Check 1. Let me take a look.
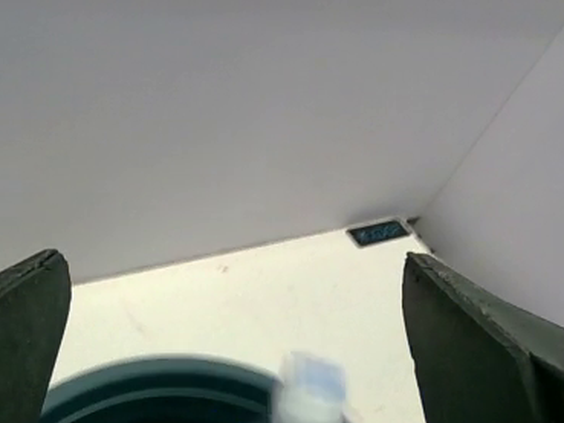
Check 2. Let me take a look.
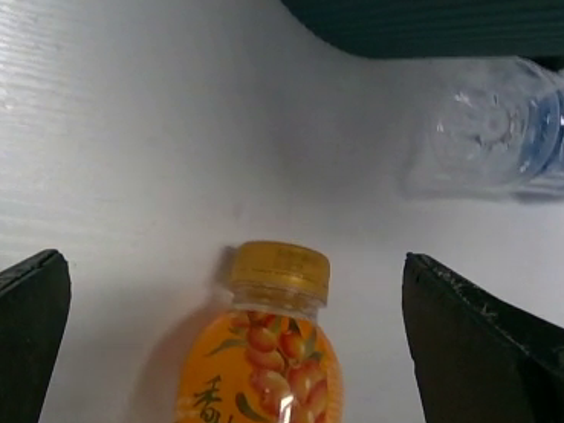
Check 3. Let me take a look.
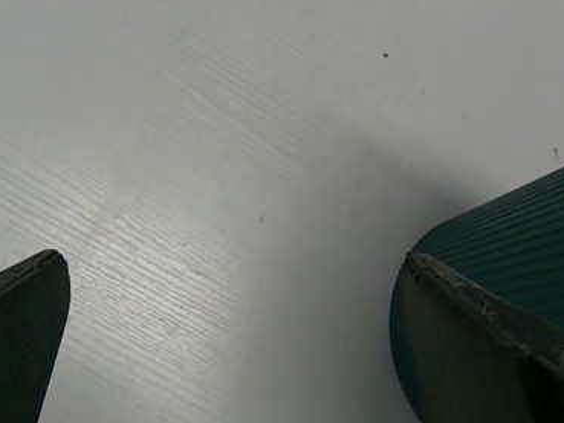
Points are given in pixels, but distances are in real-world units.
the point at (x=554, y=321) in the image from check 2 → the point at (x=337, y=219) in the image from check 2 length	8.4 in
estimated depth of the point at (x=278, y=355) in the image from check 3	13.7 in
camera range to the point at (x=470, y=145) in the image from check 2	12.0 in
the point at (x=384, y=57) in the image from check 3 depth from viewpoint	17.0 in
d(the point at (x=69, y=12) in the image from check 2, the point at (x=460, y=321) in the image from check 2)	6.7 in
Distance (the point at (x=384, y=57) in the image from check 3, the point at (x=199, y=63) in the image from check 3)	5.5 in
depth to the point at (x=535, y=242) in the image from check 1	31.9 in
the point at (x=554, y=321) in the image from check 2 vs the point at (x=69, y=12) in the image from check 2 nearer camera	the point at (x=69, y=12) in the image from check 2
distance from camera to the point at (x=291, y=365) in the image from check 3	13.8 in
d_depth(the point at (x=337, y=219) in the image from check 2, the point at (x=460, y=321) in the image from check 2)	7.2 in
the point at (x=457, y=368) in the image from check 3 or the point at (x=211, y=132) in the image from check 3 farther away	the point at (x=211, y=132) in the image from check 3
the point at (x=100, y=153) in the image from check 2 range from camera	8.6 in
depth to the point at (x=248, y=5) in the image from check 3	15.5 in
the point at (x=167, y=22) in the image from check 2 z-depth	9.0 in
